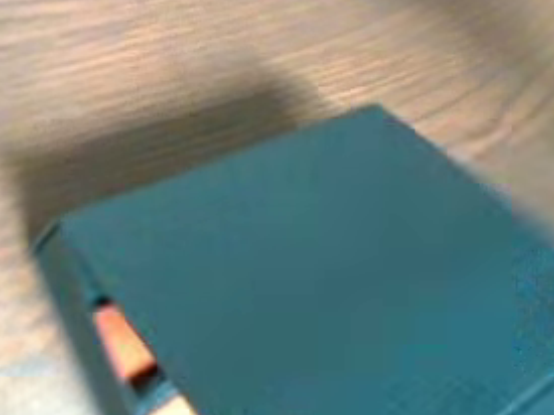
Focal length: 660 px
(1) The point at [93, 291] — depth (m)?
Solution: 0.29 meters.
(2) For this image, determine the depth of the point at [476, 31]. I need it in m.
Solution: 0.59 meters.
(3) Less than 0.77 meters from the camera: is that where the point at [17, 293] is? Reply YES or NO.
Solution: YES.
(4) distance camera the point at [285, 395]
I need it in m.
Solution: 0.24 meters.
